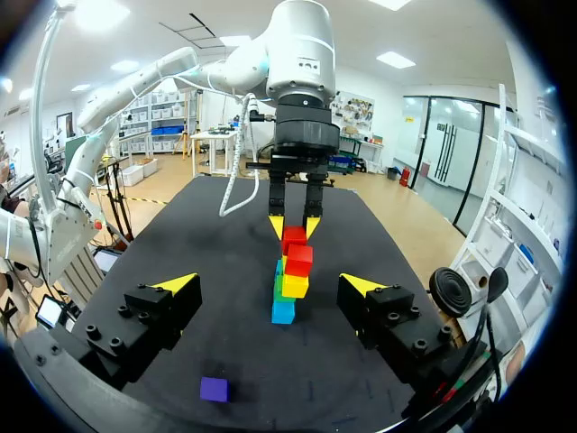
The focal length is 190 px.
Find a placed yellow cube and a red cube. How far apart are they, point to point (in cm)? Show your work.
Placed yellow cube: pixel (295, 286), depth ~ 22.5 cm
Red cube: pixel (299, 257), depth ~ 22.3 cm
Gap in the image plane ~ 3.9 cm
Depth gap = 22.5 - 22.3 = 0.2 cm
Total distance = sqrt(gap in the image plane**2 + depth gap**2) = sqrt(3.9**2 + 0.2**2) = 3.9 cm
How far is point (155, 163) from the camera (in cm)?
291.2
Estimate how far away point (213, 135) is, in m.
2.146
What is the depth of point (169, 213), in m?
0.481
